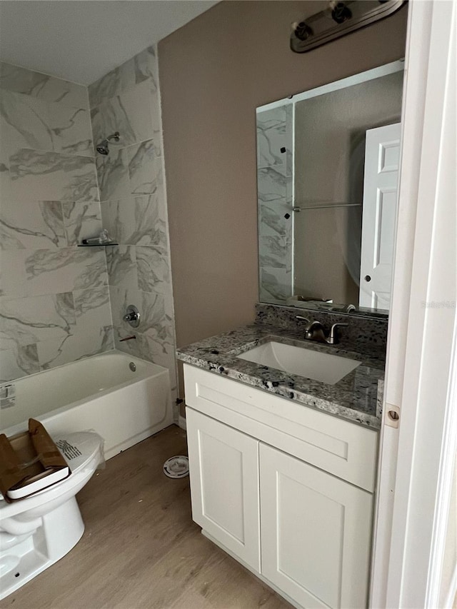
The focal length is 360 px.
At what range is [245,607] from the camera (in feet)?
4.25

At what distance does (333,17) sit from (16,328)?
2.43 metres

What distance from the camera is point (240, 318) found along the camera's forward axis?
1939mm

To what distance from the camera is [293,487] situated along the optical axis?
1131mm

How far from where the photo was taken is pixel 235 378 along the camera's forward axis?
3.98 feet

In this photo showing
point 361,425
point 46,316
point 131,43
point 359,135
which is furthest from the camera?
point 46,316

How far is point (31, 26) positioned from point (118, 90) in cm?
58

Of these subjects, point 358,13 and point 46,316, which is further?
point 46,316

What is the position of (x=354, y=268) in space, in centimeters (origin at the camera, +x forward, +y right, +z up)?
(148, 52, 15)

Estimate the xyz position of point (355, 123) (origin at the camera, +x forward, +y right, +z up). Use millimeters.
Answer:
(1392, 491, 700)

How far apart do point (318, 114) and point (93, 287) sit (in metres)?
2.00

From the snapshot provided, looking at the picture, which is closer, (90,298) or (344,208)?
(344,208)

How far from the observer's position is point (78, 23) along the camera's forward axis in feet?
5.92

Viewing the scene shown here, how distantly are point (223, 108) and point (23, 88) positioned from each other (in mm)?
1404

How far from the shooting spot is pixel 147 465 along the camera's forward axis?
211 centimetres

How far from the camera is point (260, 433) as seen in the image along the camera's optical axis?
3.92 ft

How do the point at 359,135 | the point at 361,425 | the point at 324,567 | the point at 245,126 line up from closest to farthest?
the point at 361,425, the point at 324,567, the point at 359,135, the point at 245,126

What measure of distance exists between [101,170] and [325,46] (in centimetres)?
180

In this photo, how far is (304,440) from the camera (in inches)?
42.3

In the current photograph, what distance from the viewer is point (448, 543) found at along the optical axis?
103cm

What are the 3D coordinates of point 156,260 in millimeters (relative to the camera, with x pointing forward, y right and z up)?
(2354, -475, 290)

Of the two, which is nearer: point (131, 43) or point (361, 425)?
point (361, 425)

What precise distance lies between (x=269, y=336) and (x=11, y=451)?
1215mm
